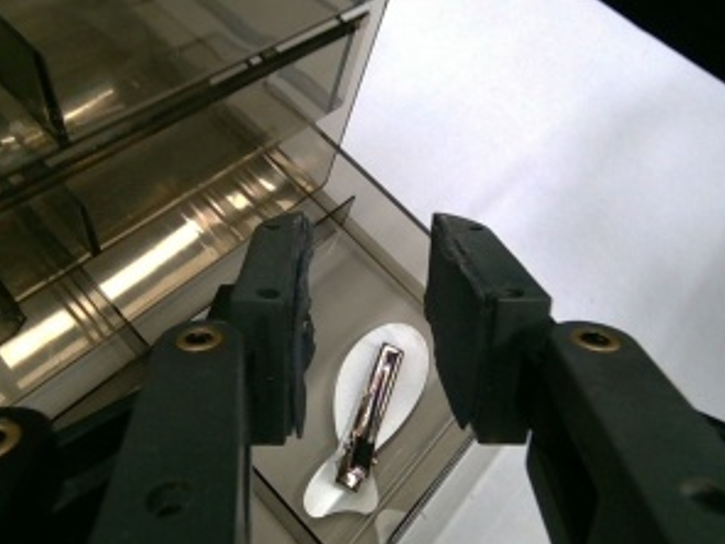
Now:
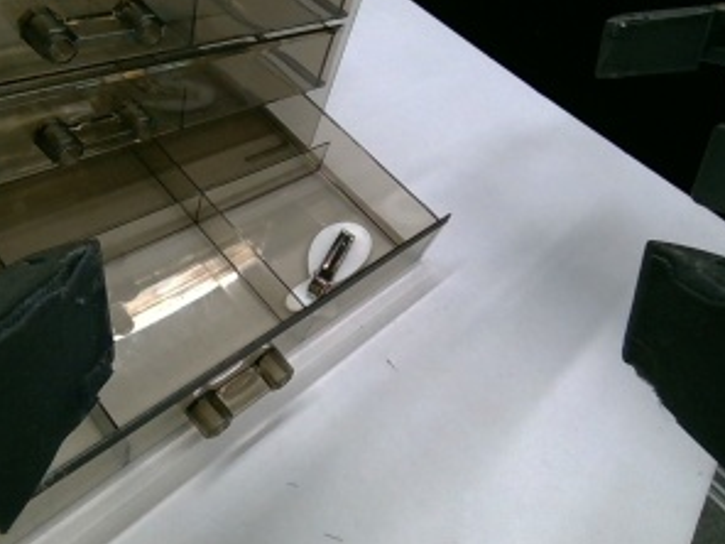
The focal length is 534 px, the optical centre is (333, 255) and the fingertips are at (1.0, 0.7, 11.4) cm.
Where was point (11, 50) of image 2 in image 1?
out of view
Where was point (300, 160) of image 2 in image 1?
[316, 214]
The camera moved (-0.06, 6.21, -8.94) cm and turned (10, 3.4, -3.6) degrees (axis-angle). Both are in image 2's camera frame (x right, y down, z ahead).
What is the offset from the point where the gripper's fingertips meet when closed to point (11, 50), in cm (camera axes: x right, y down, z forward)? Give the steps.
Match in image 1: out of view, so can't triangulate
Depth by eye ≈ 13.0 cm
Right of the camera = (x - centre x) × depth / focal length = (11 - 333) × 13.0 / 534 = -7.8 cm
Down from the camera = (y - centre y) × depth / focal length = (50 - 255) × 13.0 / 534 = -5.0 cm
From the fingertips = (right, down, depth) - fingertips = (-7.8, -5.0, 13.0) - (1.0, 0.7, 11.4) = (-8.8, -5.7, 1.6) cm
Between the fingers? no
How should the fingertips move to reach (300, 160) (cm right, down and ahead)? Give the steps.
Match in image 1: (316, 214)
Lens distortion: small
Corrected for the turn = (316, 214) rotated by (-10, -3.4, 3.6) degrees = (284, 305)
Parallax in y = 305 - 160 = 145 px
Pixels from centre = 305 - 255 = 50 px
Depth = (focal length × move down - pixels from centre × move ahead) / parallax = (534 × 6.21 - 50 × (-8.94)) / 145 = (3316.14 - (-447)) / 145 = 3763.14 / 145 = 26.0 cm
Right of the camera = (x - centre x) × depth / focal length = (300 - 333) × 26.0 / 534 = -1.6 cm
Down from the camera = (y - centre y) × depth / focal length = (160 - 255) × 26.0 / 534 = -4.6 cm
From the fingertips = (right, down, depth) - fingertips = (-1.6, -4.6, 26.0) - (1.0, 0.7, 11.4) = (-2.6, -5.3, 14.6) cm
Between the fingers? no
